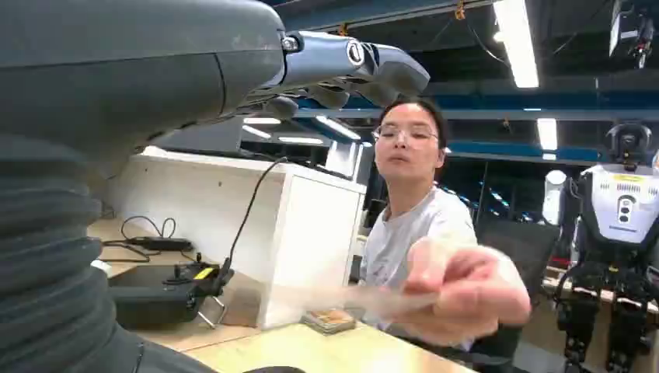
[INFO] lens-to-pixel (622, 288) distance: 1.39 metres
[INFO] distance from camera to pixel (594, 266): 1.45 metres
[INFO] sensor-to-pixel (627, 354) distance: 1.39 metres
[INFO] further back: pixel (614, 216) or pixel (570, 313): pixel (570, 313)
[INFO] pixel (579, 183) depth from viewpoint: 1.42 metres
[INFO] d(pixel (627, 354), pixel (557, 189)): 0.75 metres
